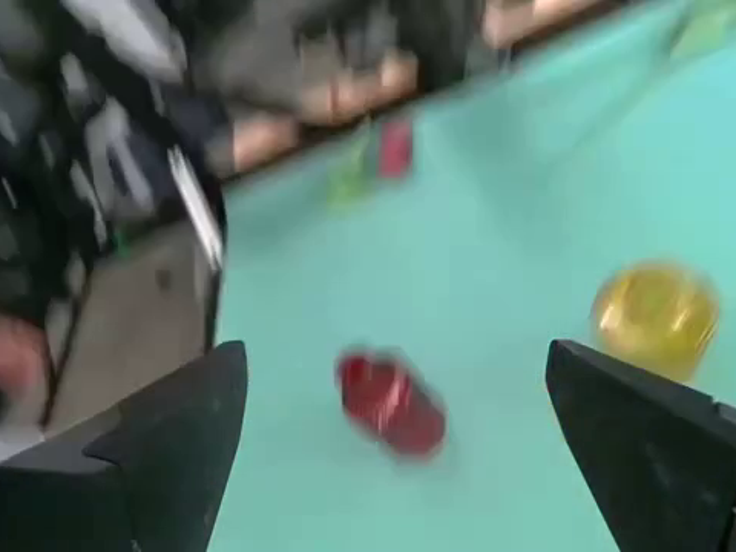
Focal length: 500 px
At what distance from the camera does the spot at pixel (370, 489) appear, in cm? 41.9 cm
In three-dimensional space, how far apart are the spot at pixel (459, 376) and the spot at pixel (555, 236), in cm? 16.4 cm
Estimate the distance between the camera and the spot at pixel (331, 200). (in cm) 63.9 cm
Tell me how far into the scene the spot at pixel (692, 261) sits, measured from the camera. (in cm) 41.1 cm
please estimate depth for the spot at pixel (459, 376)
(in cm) 44.2 cm
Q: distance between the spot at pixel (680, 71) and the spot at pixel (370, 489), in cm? 52.1 cm
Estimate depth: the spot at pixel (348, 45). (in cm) 44.9 cm
